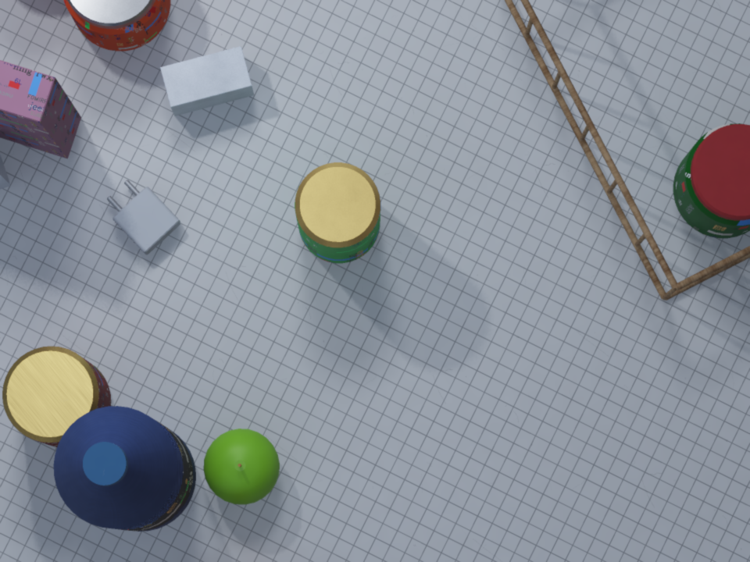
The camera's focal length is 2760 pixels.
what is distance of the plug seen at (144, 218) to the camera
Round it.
Seen from the camera, the plug seen at (144, 218) lies at a depth of 2.2 meters.
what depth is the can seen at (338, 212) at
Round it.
The distance from the camera to the can seen at (338, 212) is 2.1 meters.
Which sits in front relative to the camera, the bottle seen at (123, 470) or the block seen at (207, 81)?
In this photo, of the bottle seen at (123, 470) and the block seen at (207, 81), the one closer to the camera is the bottle.
